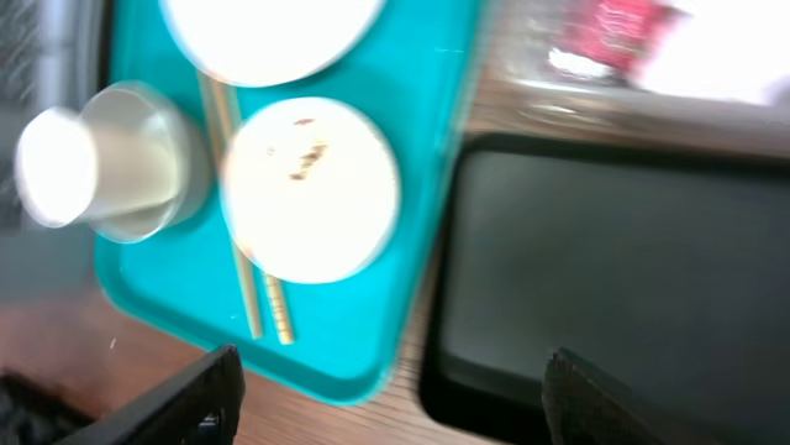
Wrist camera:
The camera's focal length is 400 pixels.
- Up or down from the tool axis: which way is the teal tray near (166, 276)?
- It's down.
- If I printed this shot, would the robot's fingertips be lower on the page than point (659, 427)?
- No.
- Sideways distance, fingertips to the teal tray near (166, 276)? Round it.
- About 21 cm left.
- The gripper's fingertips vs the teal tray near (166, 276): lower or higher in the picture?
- The gripper's fingertips are lower in the picture.
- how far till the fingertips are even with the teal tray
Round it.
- Still 24 cm.
